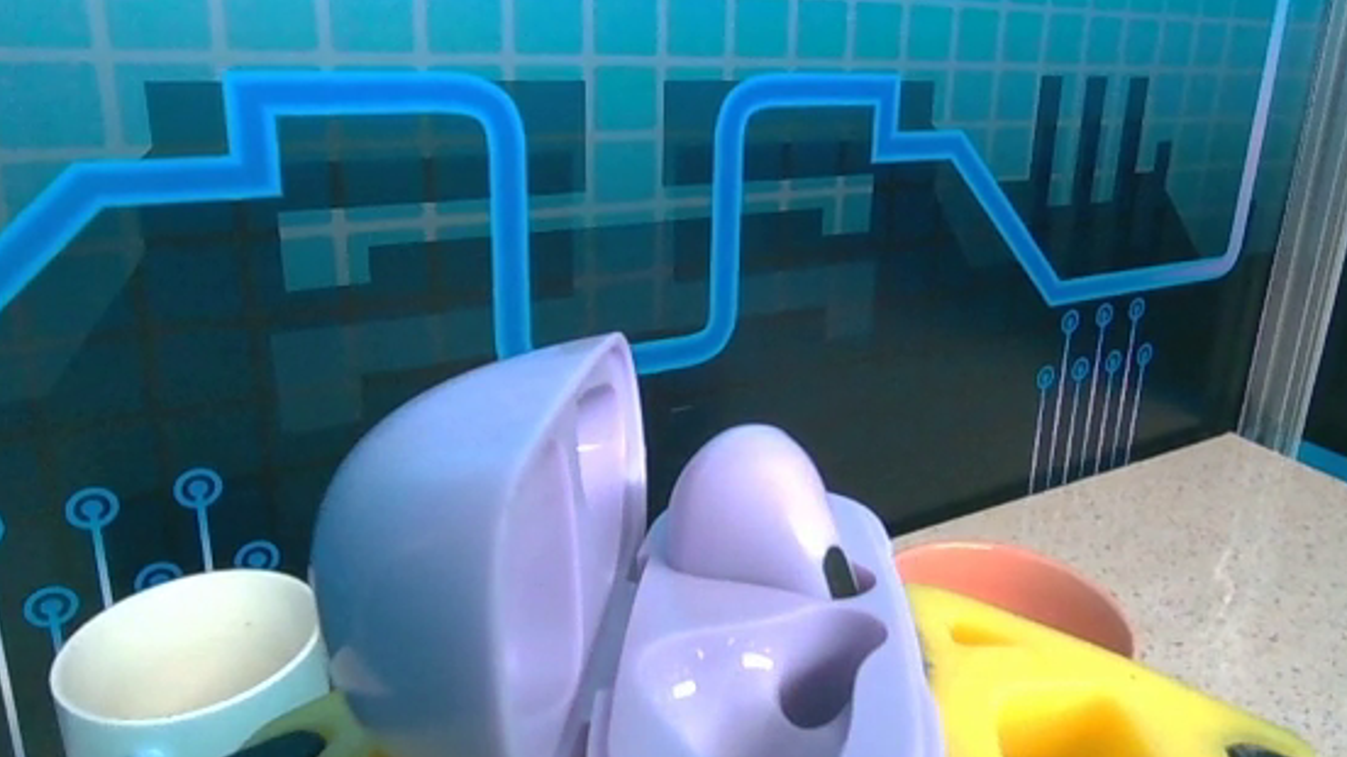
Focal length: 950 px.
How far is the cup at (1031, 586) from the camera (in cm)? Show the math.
Physical span ≈ 10.0 cm
Edges: (912, 547), (1125, 618)
Apparent span = sqrt((1125 - 912)^2 + (618 - 547)^2) = 225 px
Distance from the camera = focal length * physical span / apparent span = 950 * 10.0 / 225 = 42.2 cm
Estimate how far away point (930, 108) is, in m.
0.556
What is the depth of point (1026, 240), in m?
0.627
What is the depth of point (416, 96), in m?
0.402
